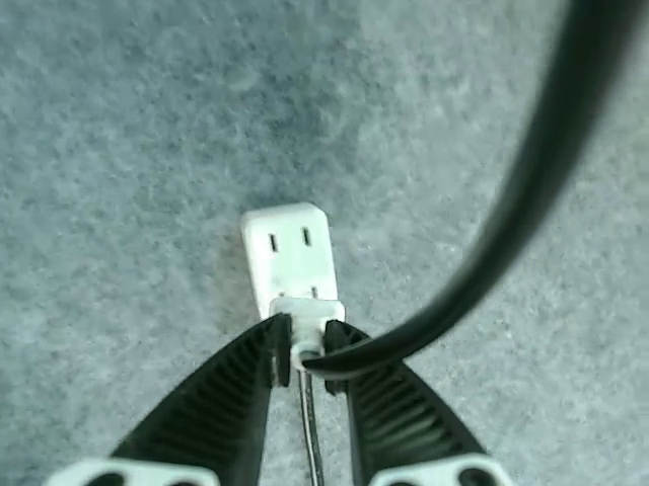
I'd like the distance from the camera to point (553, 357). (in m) About 0.233 metres.
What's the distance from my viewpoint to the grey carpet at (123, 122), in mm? About 156 millimetres.
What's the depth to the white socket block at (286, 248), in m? About 0.164 metres.
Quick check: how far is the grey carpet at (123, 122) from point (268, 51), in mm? About 57 millimetres.
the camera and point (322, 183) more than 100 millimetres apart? Yes.
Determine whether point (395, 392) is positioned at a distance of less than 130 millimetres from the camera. Yes.
